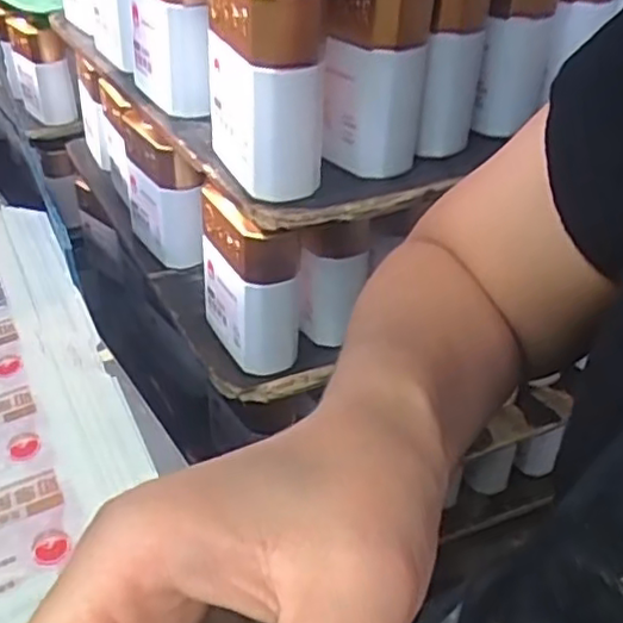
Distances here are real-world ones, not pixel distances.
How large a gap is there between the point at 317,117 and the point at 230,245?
0.478 feet

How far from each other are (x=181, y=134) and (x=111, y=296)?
0.632m

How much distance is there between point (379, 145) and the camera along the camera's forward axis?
20.72 inches

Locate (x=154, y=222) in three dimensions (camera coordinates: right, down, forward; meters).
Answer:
(-0.165, -0.093, 0.771)

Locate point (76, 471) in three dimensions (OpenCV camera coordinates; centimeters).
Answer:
(-11.9, 8.1, 36.9)

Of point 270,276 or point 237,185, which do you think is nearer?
point 237,185

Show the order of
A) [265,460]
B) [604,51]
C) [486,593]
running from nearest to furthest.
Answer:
[265,460] → [486,593] → [604,51]

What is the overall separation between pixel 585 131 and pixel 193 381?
69.5 cm

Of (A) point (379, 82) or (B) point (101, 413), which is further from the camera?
(A) point (379, 82)

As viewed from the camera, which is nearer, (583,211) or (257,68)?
(583,211)

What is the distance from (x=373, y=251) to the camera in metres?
0.638

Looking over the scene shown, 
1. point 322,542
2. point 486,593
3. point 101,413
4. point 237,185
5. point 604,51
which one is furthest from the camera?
point 237,185

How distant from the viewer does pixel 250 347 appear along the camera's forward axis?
0.646 meters

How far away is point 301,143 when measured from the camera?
1.623 feet

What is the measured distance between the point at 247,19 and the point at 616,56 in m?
0.234

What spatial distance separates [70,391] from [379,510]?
30.2cm

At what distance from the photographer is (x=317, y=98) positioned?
18.86 inches

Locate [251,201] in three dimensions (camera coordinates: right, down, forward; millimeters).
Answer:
(-42, -76, 517)

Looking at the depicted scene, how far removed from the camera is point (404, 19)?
480 millimetres

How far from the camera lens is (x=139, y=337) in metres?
1.000

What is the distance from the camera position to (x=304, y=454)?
0.549ft

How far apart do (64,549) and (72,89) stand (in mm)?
985

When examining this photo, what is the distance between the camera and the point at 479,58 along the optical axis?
1.807 ft
